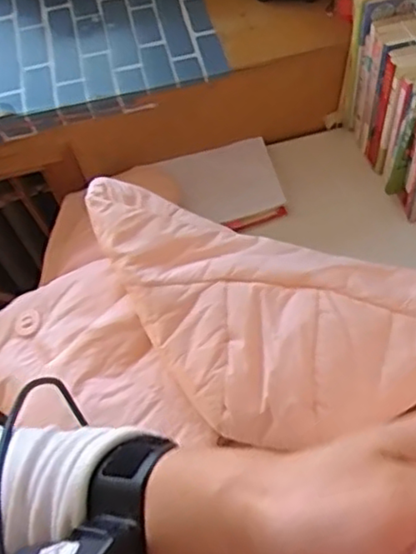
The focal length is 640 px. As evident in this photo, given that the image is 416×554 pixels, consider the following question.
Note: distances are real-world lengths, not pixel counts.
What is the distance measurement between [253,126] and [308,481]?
73.2 cm

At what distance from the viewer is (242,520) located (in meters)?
0.286

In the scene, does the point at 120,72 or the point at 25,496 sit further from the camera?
the point at 120,72

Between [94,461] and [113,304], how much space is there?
391 millimetres

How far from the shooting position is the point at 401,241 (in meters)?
0.899

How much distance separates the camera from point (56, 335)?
749 mm

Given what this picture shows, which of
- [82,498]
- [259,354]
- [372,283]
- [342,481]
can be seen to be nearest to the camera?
[342,481]

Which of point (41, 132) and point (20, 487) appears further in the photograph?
point (41, 132)

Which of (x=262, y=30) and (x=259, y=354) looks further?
(x=262, y=30)

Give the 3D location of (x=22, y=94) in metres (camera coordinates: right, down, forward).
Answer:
(-0.230, -0.229, 0.808)

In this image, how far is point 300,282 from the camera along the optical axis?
65.3 cm

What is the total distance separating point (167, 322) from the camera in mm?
649

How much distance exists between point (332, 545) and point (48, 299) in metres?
0.571

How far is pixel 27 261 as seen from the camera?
1.101 metres

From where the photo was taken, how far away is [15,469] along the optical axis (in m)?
0.379

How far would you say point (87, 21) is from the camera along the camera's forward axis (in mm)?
861

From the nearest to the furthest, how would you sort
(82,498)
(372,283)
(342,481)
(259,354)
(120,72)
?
1. (342,481)
2. (82,498)
3. (259,354)
4. (372,283)
5. (120,72)

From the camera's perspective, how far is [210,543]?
310 millimetres

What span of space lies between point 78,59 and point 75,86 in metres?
0.053

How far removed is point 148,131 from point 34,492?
0.613 metres

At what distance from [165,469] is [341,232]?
0.653 metres

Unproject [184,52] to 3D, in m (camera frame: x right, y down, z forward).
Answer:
(-0.033, -0.302, 0.837)

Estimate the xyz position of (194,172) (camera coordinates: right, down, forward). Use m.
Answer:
(-0.018, -0.148, 0.902)
